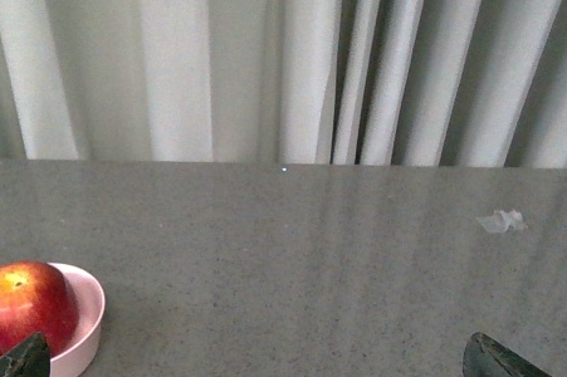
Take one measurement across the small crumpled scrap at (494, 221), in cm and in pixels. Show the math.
Real size ≈ 5.4 cm
Edge pixels: (478, 223), (523, 220)
Size in the image = sqrt((523 - 478)^2 + (223 - 220)^2) = 45 px
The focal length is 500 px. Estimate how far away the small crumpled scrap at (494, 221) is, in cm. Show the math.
Distance = focal length * real size / size in the image = 500 * 5.4 / 45 = 60.0 cm
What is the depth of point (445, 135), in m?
0.67
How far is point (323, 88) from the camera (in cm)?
62.8
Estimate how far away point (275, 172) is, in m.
0.68
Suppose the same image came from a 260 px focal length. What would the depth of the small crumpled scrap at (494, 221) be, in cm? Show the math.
Distance = focal length * real size / size in the image = 260 * 5.4 / 45 = 31.2 cm
